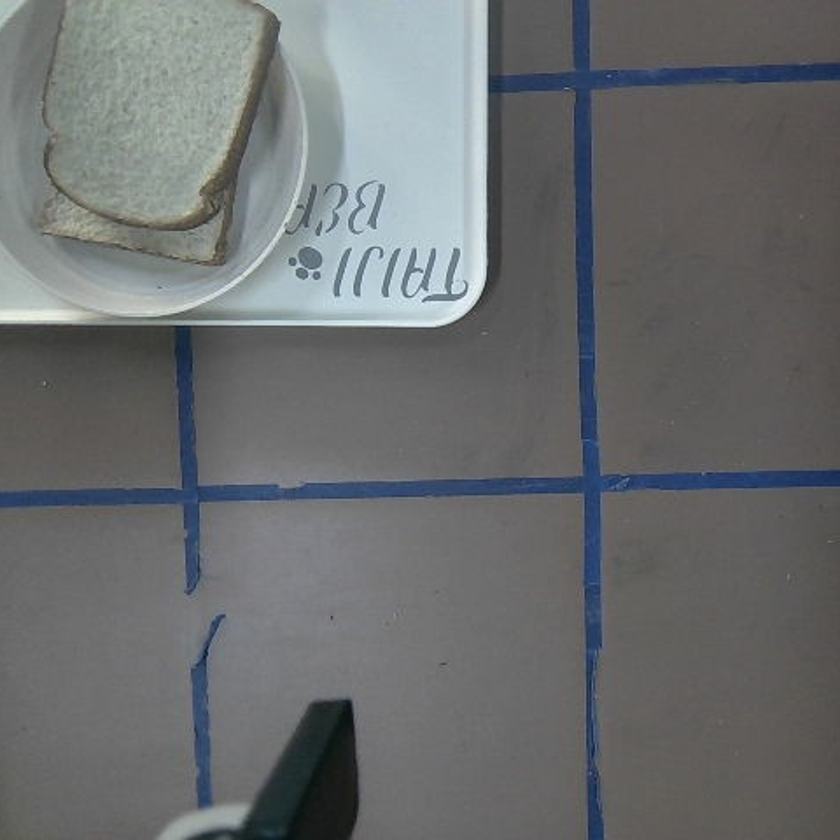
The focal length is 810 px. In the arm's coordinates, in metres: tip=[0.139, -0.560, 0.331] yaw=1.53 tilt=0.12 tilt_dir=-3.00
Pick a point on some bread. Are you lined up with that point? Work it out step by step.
Bread: pixel (154, 83)
Going straight down, the gripper lands at: (571, 516)
Error right in the picture ≈ -0.222 m
Error up in the picture ≈ 0.245 m
Picture right, in the arm's axes = (cos(yaw), sin(yaw)) = (cos(1.53), sin(1.53)) = (0.041, 0.999)
Picture up, in the arm's axes = (-sin(yaw), cos(yaw)) = (-0.999, 0.041)
Move = error right × picture right + error up × picture up = -0.222 × (0.041, 0.999) + 0.245 × (-0.999, 0.041) = (-0.254, -0.212) m
Target = tip + move = (0.139, -0.560) + (-0.254, -0.212) = (-0.115, -0.772) m
Distance to move = √((-0.254)² + (-0.212)²) = 0.331 m
Lined up (within 0.02 m)? 0.331 ≥ 0.02, so no
